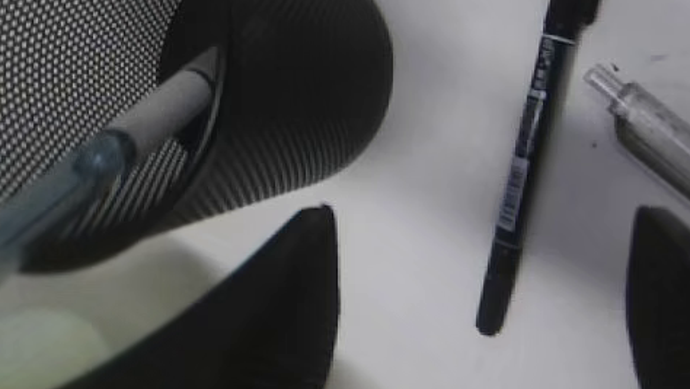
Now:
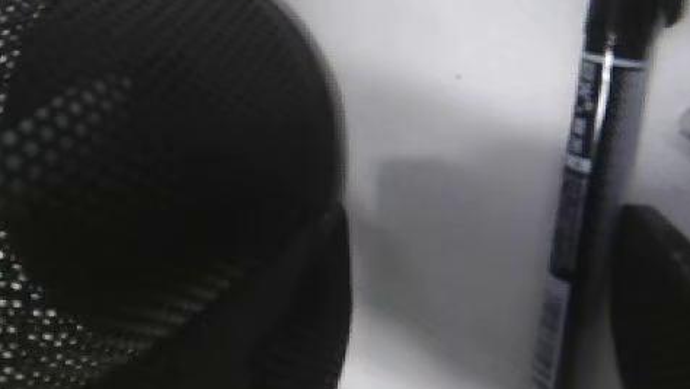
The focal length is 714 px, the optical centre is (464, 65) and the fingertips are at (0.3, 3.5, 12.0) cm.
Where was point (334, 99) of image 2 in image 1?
[391, 45]
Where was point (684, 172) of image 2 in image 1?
[587, 103]
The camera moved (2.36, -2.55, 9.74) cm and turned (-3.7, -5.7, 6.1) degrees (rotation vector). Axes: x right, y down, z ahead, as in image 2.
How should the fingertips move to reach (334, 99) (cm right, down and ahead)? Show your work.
In image 1: (391, 45)
Lens distortion: small
Corrected for the turn = (391, 45) rotated by (3.7, 5.7, -6.1) degrees = (458, 3)
Disparity in x = 458 − 334 = 124 px
Pixels from centre = 458 − 464 = -6 px
Depth = (focal length × move right − pixels from centre × move ahead) / disparity = (714 × 2.36 − (-6) × 9.74) / 124 = (1685.04 − (-58.44)) / 124 = 1743.48 / 124 = 14.1 cm
Right of the camera = (x − centre x) × depth / focal length = (334 − 464) × 14.1 / 714 = -2.6 cm
Down from the camera = (y − centre y) × depth / focal length = (99 − 65) × 14.1 / 714 = 0.7 cm
From the fingertips = (right, down, depth) − fingertips = (-2.6, 0.7, 14.1) − (0.3, 3.5, 12.0) = (-2.9, -2.8, 2.1) cm
If I closed now, would that point be between the fingertips? no
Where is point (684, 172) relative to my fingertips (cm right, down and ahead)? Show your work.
In image 1: (587, 103)
Lens distortion: small
Corrected for the turn = (587, 103) rotated by (3.7, 5.7, -6.1) degrees = (662, 40)
Disparity in y = 40 − 172 = -132 px
Pixels from centre = 40 − 65 = -25 px
Depth = (focal length × move down − pixels from centre × move ahead) / disparity = (714 × (-2.55) − (-25) × 9.74) / (-132) = (-1820.7 − (-243.5)) / (-132) = -1577.2 / (-132) = 11.9 cm
Right of the camera = (x − centre x) × depth / focal length = (684 − 464) × 11.9 / 714 = 3.7 cm
Down from the camera = (y − centre y) × depth / focal length = (172 − 65) × 11.9 / 714 = 1.8 cm
From the fingertips = (right, down, depth) − fingertips = (3.7, 1.8, 11.9) − (0.3, 3.5, 12.0) = (3.4, -1.7, -0.1) cm
If I closed now, would that point be between the fingertips? maybe
